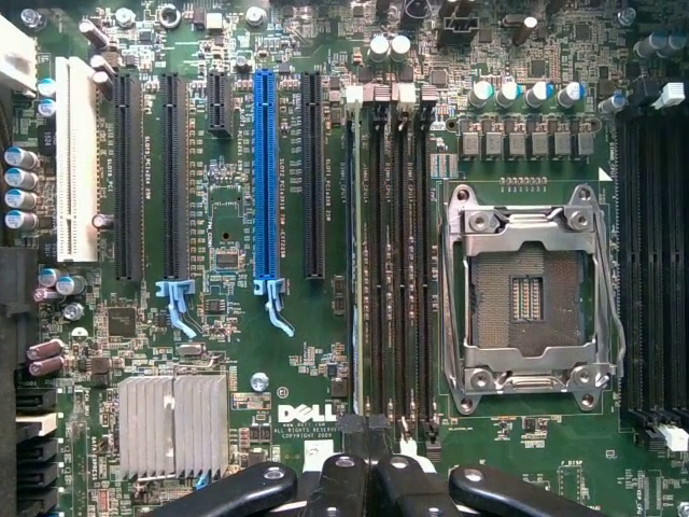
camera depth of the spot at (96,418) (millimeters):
189
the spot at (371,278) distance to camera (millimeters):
190
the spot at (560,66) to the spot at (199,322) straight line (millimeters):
203
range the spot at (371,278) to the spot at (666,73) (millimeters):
167
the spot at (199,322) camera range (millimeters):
190
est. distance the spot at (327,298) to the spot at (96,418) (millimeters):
117
